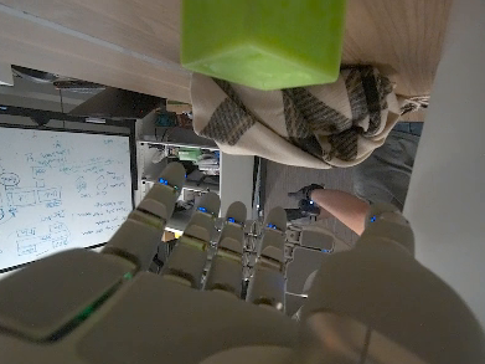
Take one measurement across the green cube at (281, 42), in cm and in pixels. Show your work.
True size ≈ 7.1 cm
Edges: (181, 42), (341, 42)
Apparent size = 341 − 181 = 160 px
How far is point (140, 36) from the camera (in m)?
0.262
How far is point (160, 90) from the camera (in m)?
0.547
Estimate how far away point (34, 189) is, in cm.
145.2
